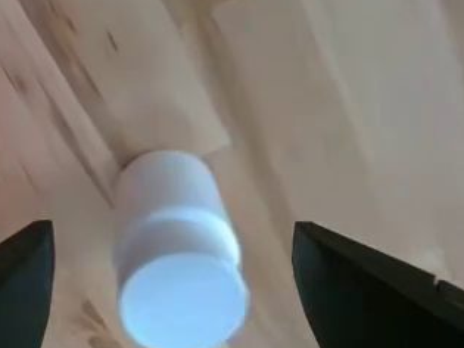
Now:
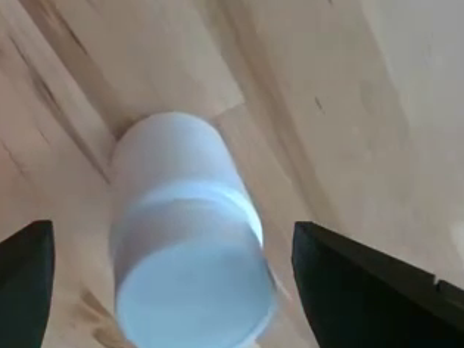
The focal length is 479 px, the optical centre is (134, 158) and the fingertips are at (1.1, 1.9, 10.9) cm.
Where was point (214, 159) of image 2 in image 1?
[203, 190]
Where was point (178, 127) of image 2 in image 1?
[175, 162]
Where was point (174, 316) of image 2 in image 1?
[165, 313]
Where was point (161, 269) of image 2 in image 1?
[158, 275]
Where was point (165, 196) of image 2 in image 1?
[162, 218]
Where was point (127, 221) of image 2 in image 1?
[128, 237]
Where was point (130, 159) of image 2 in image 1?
[132, 186]
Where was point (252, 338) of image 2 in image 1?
[225, 339]
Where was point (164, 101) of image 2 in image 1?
[164, 140]
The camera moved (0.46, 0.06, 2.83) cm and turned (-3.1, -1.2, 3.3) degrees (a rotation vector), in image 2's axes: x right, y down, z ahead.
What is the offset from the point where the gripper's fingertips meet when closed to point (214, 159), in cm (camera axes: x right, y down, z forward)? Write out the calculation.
Match in image 1: (203, 190)
Lens distortion: small
Without the rotation = (203, 190) rotated by (3.1, 1.2, -3.3) degrees = (214, 160)
Shift in y = 160 − 159 = 1 px, too small to triangulate
Estimated depth ≈ 12.9 cm
Right of the camera = (x − centre x) × depth / focal length = (214 − 134) × 12.9 / 479 = 2.2 cm
Down from the camera = (y − centre y) × depth / focal length = (159 − 158) × 12.9 / 479 = 0.0 cm
Offset = (right, down, depth) − fingertips = (2.2, 0.0, 12.9) − (1.1, 1.9, 10.9) = (1.1, -1.9, 2.0) cm
Is that point where the fingertips would close? no
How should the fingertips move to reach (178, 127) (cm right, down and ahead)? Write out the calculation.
Match in image 1: (175, 162)
Lens distortion: small
Without the rotation = (175, 162) rotated by (3.1, 1.2, -3.3) degrees = (185, 133)
Shift in x = 185 − 178 = 7 px, too small to triangulate
Estimated depth ≈ 14.7 cm
Right of the camera = (x − centre x) × depth / focal length = (178 − 134) × 14.7 / 479 = 1.4 cm
Down from the camera = (y − centre y) × depth / focal length = (127 − 158) × 14.7 / 479 = -1.0 cm
Offset = (right, down, depth) − fingertips = (1.4, -1.0, 14.7) − (1.1, 1.9, 10.9) = (0.3, -2.9, 3.8) cm
Is that point where the fingertips would close? no
